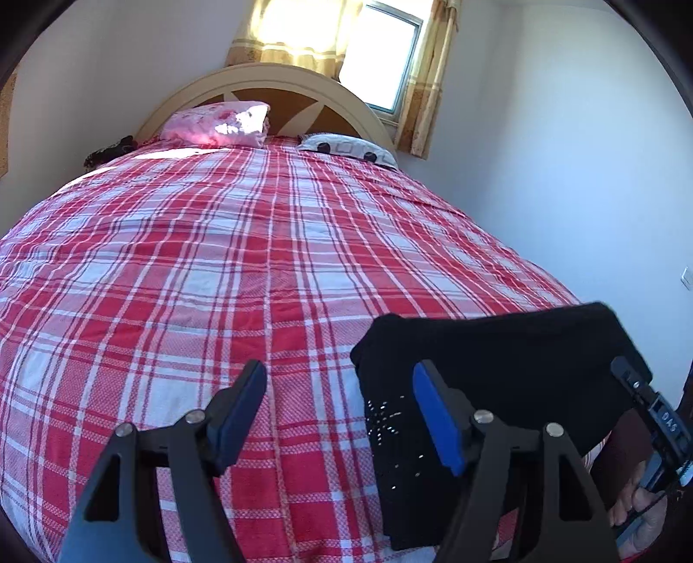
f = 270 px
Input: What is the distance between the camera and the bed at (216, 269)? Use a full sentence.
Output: As far as I can tell, the bed at (216, 269) is 0.307 m from the camera.
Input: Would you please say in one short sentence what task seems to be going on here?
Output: A piece of black fabric is being handled with grippers on a bed, perhaps to fold it or spread it out.
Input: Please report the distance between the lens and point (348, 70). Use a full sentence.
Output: The distance from the camera to point (348, 70) comes out to 1.361 m.
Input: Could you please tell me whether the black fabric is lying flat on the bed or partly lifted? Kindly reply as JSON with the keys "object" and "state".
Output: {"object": "black fabric", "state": "partly lifted"}
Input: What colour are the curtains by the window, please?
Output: Yellowish beige
